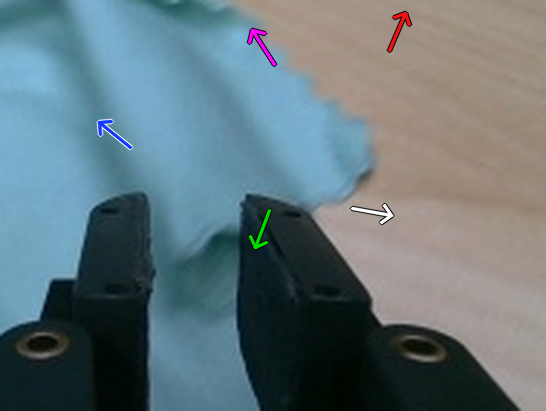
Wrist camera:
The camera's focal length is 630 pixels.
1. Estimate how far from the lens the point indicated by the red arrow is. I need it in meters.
The depth is 0.206 metres.
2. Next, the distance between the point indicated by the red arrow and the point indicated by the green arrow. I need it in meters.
Around 0.142 metres, point to point.
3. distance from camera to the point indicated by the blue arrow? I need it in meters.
0.168 metres or so.
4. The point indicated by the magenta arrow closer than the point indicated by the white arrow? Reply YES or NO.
NO.
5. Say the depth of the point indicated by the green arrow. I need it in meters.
0.086 metres.
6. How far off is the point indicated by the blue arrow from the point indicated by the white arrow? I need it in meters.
Estimated: 0.080 metres.
